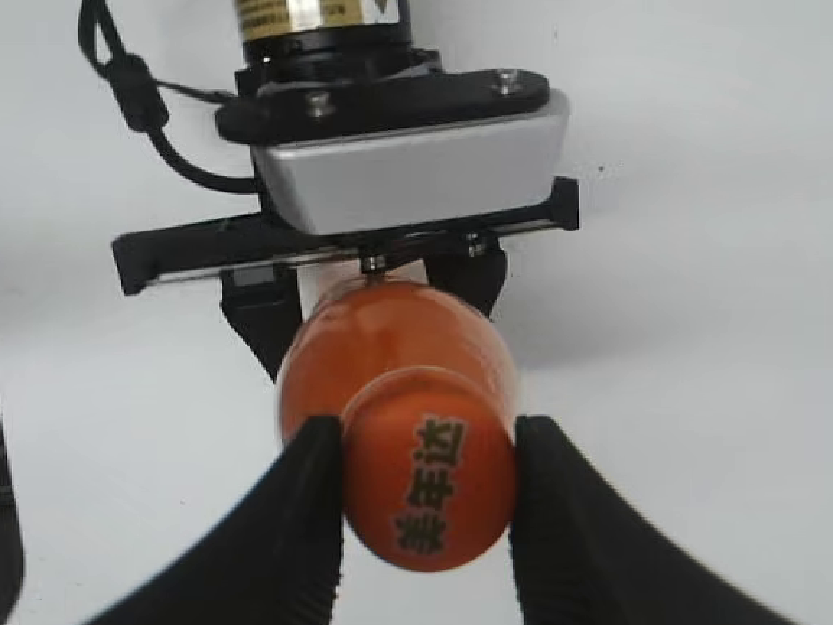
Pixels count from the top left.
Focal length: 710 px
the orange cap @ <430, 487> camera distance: 0.107 metres.
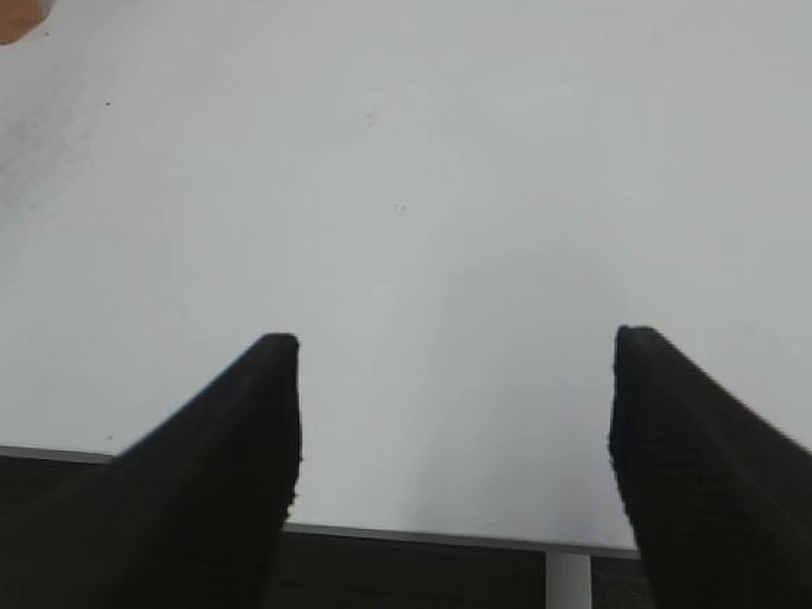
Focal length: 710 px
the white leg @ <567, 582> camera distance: 0.347 metres.
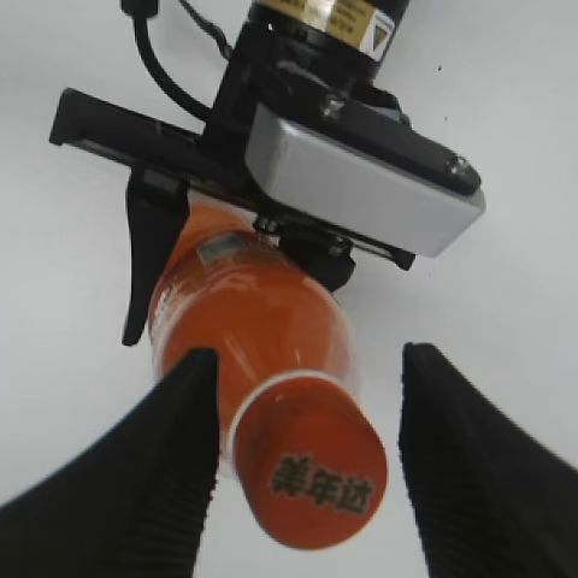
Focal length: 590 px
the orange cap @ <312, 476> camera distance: 0.102 metres.
